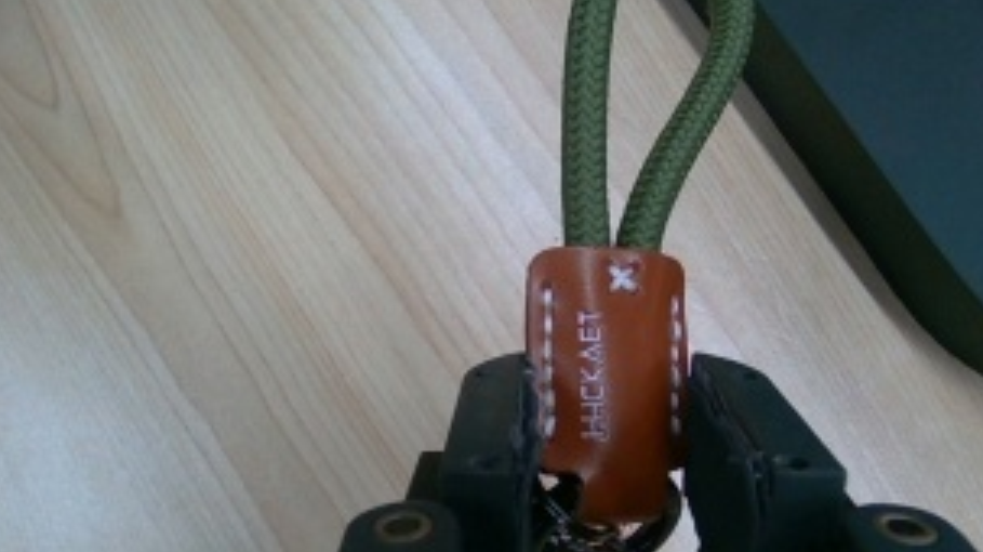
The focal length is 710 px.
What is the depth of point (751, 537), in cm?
7.7
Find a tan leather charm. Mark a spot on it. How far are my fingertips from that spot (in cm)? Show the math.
Where the fingertips would meet: at (606, 414), depth ≈ 11.2 cm
Tan leather charm: at (605, 293), depth ≈ 9.8 cm
Ahead = object depth − fingertip depth = 9.8 − 11.2 = -1.4 cm
Right of the fingertips ≈ -0.1 cm
Down from the fingertips ≈ -1.8 cm
Straight-line distance = √(ahead² + right² + down²) = √((-1.4)² + (-0.1)² + (-1.8)²) = 2.3 cm
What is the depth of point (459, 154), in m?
0.217
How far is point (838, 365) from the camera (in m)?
0.212
